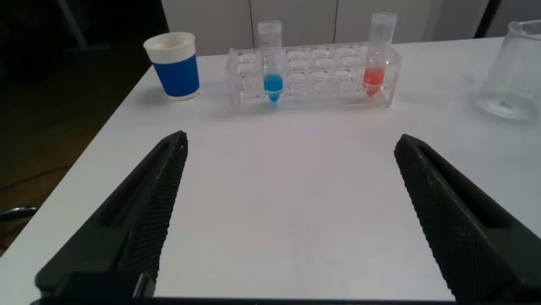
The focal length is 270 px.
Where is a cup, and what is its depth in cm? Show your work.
Pixel: (179, 55)
Opposite edges: (168, 33), (174, 99)
Span in pixels = sqrt((174 - 168)**2 + (99 - 33)**2) = 66 px
Real span ~ 10.6 cm
Distance from the camera = focal length * real span / span in pixels = 270 * 10.6 / 66 = 43.4 cm
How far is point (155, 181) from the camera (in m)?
0.088
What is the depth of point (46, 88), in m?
2.323
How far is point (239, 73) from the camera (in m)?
0.387
